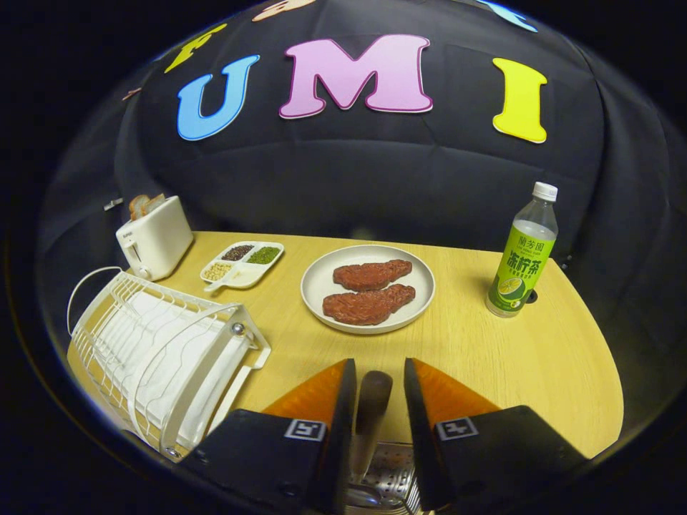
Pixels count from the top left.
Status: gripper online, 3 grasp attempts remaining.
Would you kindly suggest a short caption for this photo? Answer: Gripper facing a table of food
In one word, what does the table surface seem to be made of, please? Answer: Wood
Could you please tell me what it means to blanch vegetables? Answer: Boiling briefly, then cooling in iced water
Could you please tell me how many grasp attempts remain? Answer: There are 3 grasp attempts remaining.
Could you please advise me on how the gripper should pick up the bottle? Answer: Grip it gently around the middle and keep it upright so that it doesn't tip over.
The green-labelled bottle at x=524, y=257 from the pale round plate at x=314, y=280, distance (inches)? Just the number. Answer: 11.8
